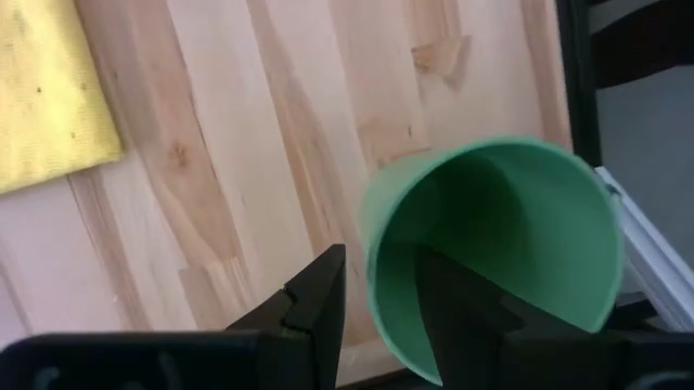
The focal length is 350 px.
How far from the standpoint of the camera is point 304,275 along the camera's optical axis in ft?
0.268

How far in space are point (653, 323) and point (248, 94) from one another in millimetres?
287

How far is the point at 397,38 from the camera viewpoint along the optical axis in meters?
0.232

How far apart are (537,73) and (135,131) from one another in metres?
0.274

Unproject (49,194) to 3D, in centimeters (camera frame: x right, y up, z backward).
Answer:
(-18.0, 0.3, -20.8)

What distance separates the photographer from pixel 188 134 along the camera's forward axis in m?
0.217

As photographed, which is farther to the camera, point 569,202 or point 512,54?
point 512,54

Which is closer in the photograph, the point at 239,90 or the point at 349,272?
the point at 239,90

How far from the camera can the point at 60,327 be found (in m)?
0.220

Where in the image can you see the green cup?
(489, 249)

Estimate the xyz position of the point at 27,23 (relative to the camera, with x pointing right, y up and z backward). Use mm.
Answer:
(-171, 93, -185)

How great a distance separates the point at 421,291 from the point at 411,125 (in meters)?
0.165

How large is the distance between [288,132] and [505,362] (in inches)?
7.72

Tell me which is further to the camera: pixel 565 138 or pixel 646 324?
pixel 565 138

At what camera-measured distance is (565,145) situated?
0.870ft

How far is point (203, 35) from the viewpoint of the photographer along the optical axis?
0.691 ft

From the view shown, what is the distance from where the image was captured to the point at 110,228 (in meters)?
0.217

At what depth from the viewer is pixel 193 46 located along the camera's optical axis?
210 millimetres
